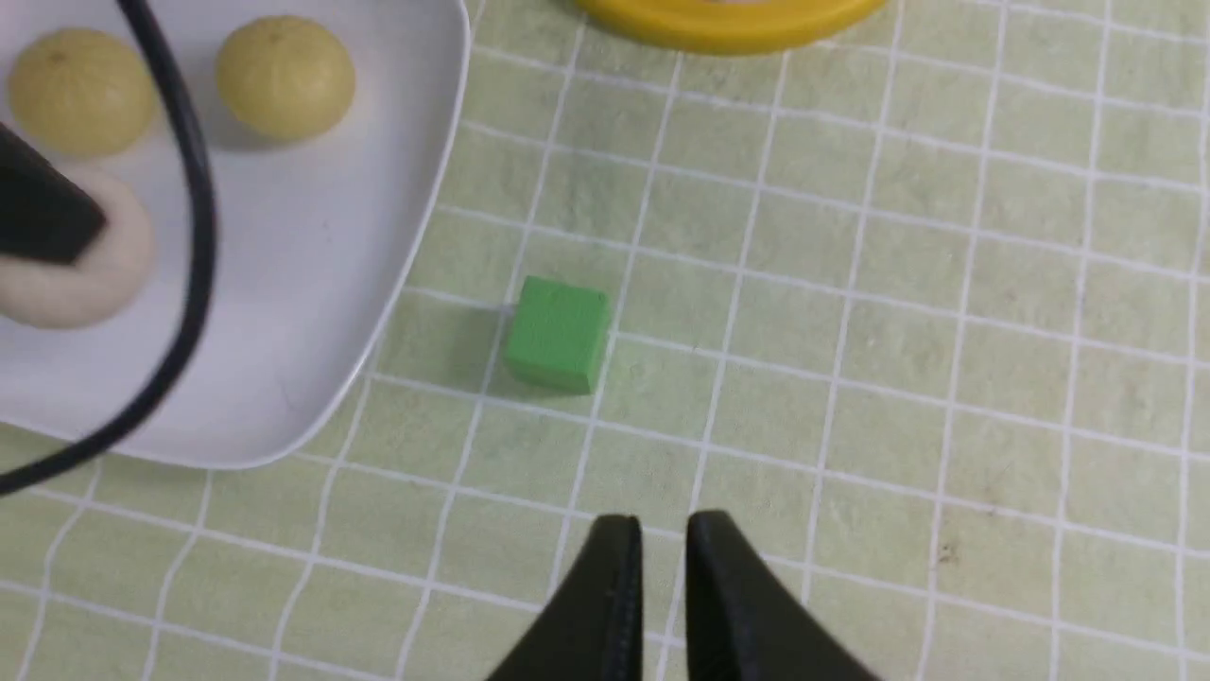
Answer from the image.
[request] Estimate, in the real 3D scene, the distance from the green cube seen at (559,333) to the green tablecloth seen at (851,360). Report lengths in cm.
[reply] about 12.6 centimeters
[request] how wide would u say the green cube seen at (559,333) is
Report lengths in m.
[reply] about 0.039 meters
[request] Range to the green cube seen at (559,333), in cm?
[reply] about 33.0 centimeters
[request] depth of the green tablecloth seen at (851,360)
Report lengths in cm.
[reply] about 36.2 centimeters
